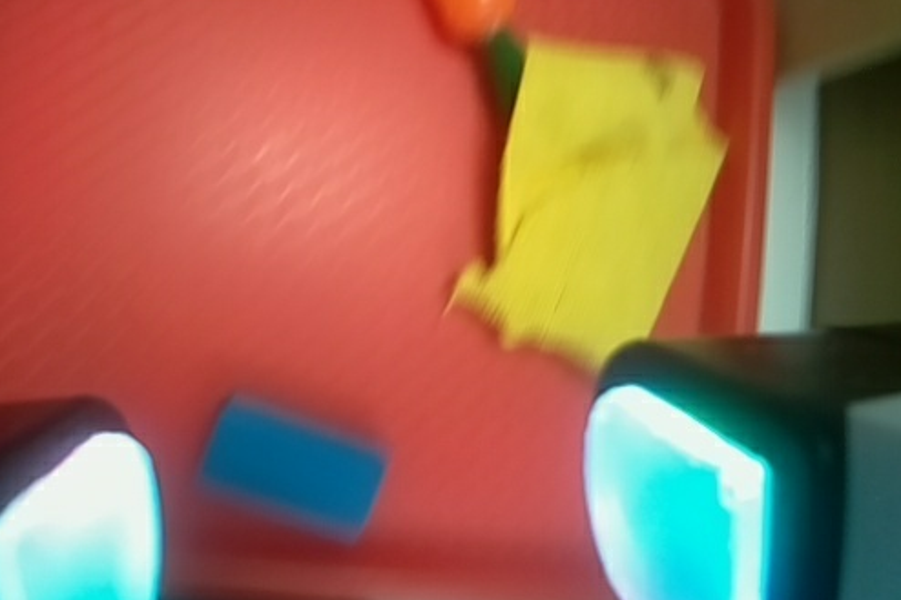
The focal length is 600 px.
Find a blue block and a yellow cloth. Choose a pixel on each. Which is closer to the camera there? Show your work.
Blue block: pixel (276, 460), depth ≈ 20.8 cm
Yellow cloth: pixel (613, 157), depth ≈ 23.5 cm
Depths: 20.8 < 23.5
Answer: blue block
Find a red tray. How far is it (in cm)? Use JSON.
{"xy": [163, 148], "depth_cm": 21.5}
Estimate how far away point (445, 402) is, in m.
0.230
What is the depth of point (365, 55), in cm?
23.4
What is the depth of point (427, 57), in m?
0.239
